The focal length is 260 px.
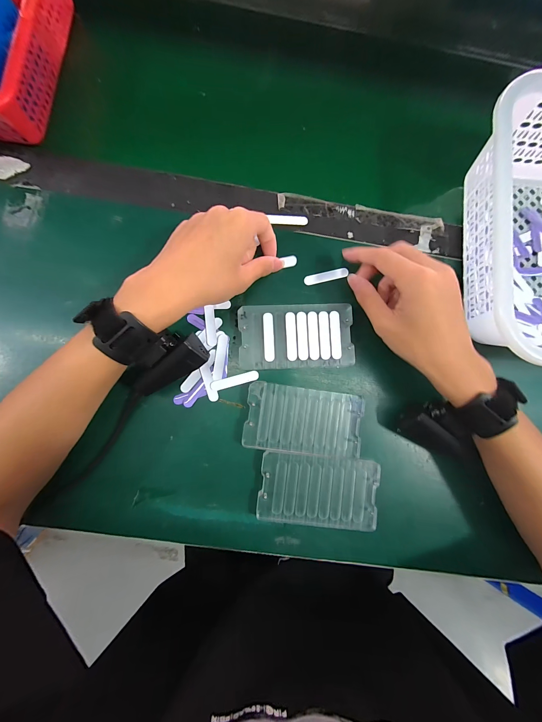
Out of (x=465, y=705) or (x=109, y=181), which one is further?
(x=109, y=181)

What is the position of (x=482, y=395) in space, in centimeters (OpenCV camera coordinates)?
(17.6, 2.8, 22.0)

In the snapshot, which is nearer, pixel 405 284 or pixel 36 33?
pixel 405 284

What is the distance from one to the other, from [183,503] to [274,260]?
0.891 feet

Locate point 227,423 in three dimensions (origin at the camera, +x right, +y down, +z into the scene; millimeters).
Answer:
(-46, 67, 280)

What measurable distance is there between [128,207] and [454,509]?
48.8cm

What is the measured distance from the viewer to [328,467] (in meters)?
0.273

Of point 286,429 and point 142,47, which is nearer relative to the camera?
point 286,429

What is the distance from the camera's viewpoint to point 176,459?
27.5cm

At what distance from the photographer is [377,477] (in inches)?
10.91

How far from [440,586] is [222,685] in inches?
44.77

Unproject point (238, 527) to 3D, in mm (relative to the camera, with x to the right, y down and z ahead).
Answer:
(-33, 173, 274)

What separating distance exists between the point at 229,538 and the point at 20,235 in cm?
39.1

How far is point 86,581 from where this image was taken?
0.810 metres

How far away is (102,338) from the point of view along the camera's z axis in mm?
193

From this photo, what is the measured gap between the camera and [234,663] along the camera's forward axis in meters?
0.212

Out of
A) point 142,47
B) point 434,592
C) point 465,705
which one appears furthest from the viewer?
point 434,592

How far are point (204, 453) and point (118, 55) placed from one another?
46.9 centimetres

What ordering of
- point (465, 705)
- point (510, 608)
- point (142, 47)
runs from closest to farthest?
point (465, 705), point (142, 47), point (510, 608)

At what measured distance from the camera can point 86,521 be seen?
26.7 cm

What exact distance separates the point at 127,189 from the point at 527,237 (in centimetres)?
46.4

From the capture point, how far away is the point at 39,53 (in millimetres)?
266

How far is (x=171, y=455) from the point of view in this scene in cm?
27.4
